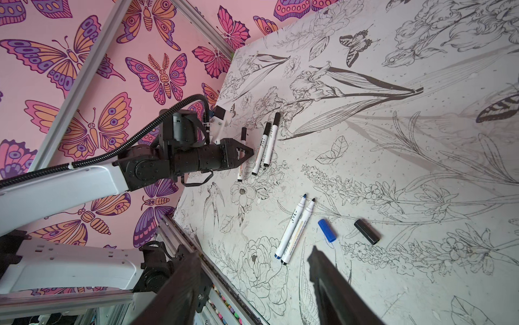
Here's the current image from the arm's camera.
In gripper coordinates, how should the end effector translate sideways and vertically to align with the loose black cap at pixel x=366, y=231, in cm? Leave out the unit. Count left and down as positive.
-16.5, 12.1

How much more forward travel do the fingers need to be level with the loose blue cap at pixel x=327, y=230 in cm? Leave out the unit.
15.7

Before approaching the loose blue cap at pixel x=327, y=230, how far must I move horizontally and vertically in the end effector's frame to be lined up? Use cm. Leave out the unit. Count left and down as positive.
-12.4, 14.8

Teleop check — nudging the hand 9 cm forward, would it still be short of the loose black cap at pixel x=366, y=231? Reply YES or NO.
YES

